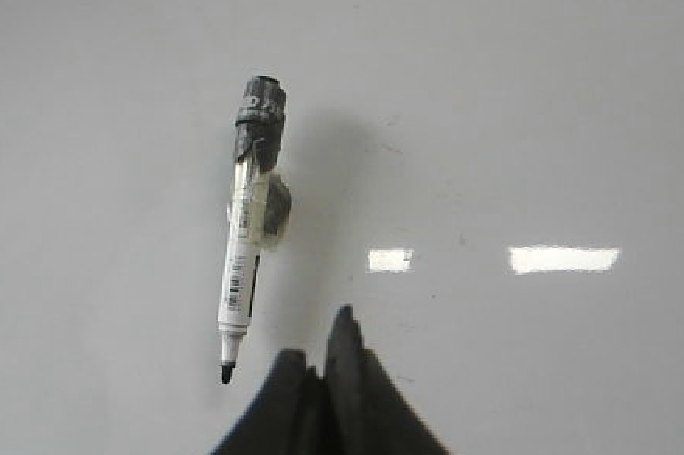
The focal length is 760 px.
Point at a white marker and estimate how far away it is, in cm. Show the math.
Pixel: (247, 239)
Endpoints: (248, 328), (271, 78)
Span in pixels = sqrt((271 - 248)^2 + (328 - 78)^2) = 251 px
Real span ≈ 10.9 cm
Depth = focal length * real span / span in pixels = 760 * 10.9 / 251 = 33.0 cm
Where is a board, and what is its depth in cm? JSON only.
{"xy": [608, 78], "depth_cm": 36.9}
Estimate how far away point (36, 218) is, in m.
0.354
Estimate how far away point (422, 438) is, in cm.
9.4
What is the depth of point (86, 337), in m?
0.346
